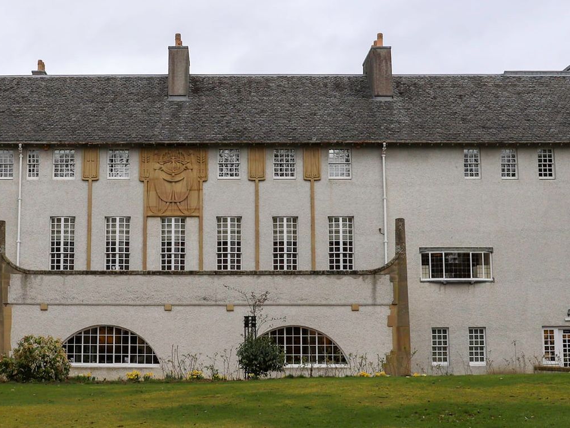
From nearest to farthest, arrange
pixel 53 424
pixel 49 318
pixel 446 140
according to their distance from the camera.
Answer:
1. pixel 53 424
2. pixel 49 318
3. pixel 446 140

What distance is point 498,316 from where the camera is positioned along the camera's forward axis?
33.2 meters

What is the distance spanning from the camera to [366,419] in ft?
54.6

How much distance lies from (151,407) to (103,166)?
1613 cm

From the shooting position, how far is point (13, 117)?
34.0 m

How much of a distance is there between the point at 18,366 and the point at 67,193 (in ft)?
31.8

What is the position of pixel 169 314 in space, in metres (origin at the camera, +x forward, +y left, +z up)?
(28.93, 3.37, -2.94)

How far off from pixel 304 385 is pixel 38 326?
10.4 meters

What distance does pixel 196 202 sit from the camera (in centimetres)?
3306

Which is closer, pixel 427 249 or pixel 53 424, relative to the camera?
pixel 53 424

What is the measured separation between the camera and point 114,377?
28.2m

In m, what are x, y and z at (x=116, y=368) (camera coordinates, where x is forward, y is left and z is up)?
(28.52, 4.89, -4.49)

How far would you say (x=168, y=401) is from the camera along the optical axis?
19.1m

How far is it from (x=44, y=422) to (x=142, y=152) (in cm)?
1793

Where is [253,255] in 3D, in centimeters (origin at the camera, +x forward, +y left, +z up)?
(3294, 106, -138)

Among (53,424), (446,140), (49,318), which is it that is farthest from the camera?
(446,140)

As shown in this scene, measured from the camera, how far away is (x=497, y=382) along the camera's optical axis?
71.8ft

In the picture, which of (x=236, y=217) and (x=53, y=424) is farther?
(x=236, y=217)

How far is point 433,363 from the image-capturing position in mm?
32603

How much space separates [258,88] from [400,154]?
6144mm

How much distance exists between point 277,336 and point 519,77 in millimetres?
15234

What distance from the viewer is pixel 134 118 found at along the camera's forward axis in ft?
112
